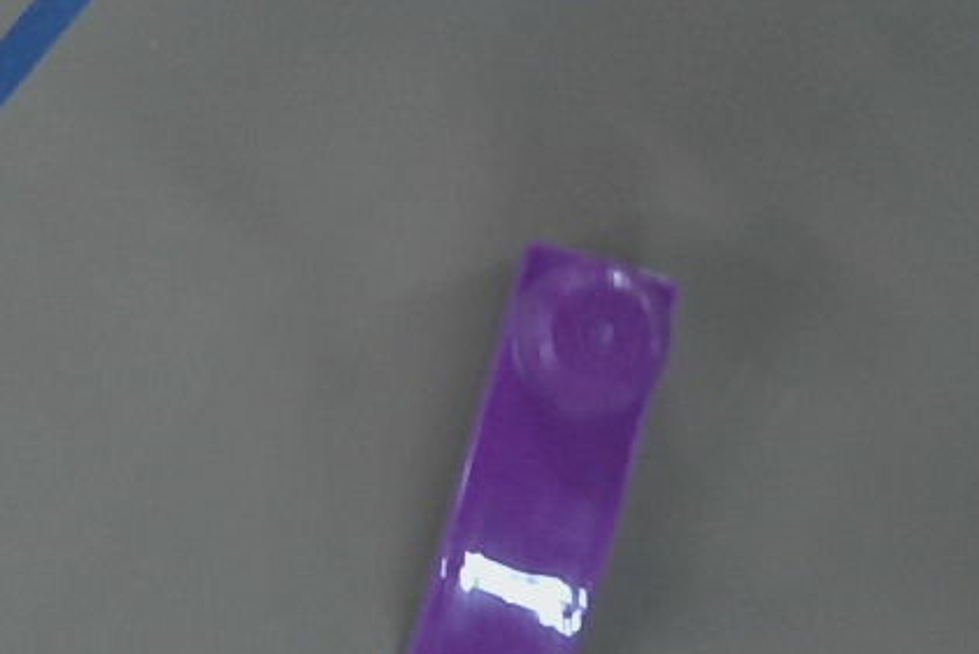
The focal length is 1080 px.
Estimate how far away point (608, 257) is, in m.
0.25
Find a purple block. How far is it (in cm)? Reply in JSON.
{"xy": [582, 345], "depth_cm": 20.6}
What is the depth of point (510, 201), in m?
0.25
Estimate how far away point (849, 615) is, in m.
0.25
